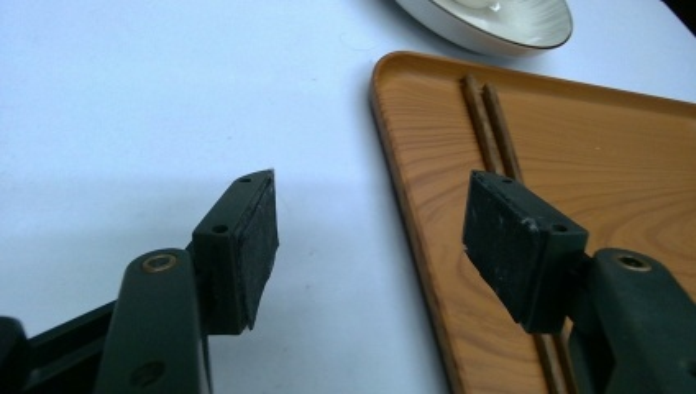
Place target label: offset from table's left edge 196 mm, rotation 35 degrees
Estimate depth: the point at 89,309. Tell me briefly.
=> Somewhere near 10.4 cm.
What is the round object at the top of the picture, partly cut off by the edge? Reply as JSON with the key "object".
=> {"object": "bowl"}
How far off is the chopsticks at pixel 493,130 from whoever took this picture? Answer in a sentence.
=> It's roughly 21.1 cm from the lens.
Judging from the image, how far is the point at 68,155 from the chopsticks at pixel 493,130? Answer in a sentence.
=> It comes to 20.5 cm.
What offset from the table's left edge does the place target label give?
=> The label gives an offset of 196 mm from the table's left edge.
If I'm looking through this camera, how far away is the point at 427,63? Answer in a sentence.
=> I'd say 21.1 cm.
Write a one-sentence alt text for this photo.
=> A black gripper is held open above a white surface with a wooden tray holding a pair of chopsticks and a bowl nearby.
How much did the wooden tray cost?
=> The photo doesn't show what the tray cost, so I can't tell.
